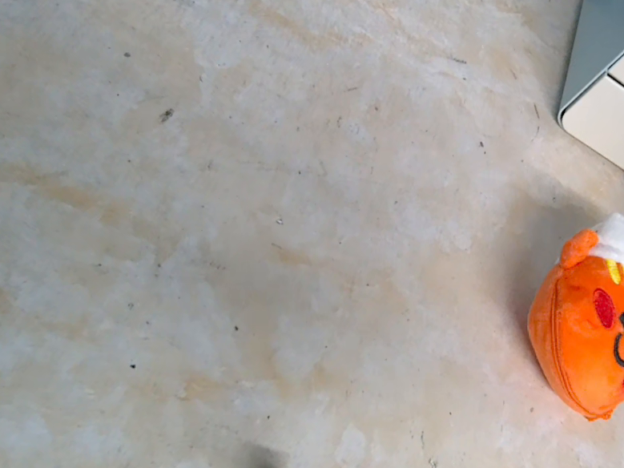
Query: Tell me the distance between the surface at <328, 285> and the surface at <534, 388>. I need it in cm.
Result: 13.1
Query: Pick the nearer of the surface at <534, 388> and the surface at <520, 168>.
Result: surface at <534, 388>
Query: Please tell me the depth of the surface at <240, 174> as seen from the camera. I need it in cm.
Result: 29.7
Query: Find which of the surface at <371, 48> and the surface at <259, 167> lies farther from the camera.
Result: surface at <371, 48>
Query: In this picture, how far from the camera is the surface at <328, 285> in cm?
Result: 28.4
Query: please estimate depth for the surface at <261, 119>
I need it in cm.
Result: 31.2
